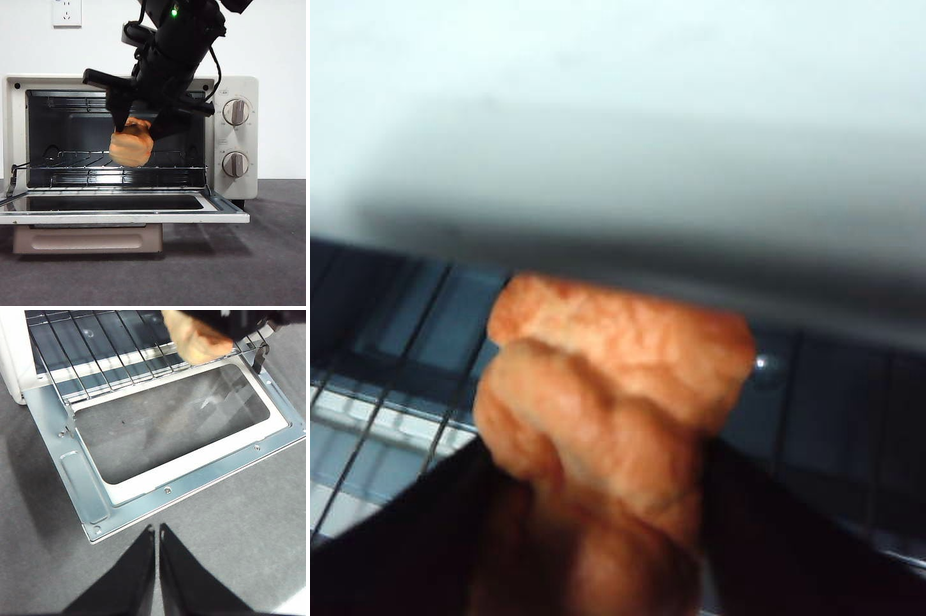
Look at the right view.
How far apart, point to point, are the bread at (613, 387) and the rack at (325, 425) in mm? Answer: It's about 169 mm.
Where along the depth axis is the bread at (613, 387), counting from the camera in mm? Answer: I'd say 96 mm.
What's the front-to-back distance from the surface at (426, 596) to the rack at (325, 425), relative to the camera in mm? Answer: Around 136 mm deeper.
